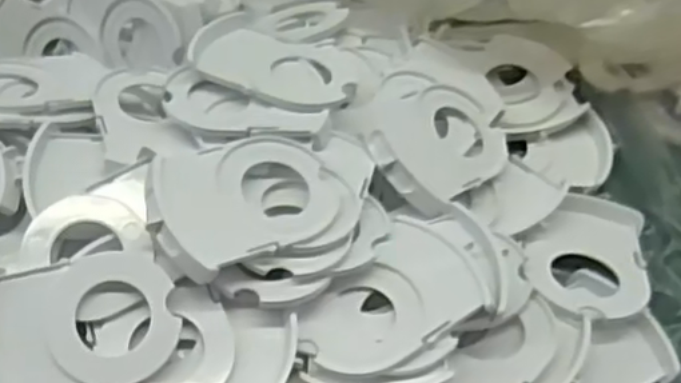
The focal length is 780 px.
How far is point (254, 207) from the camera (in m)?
0.322
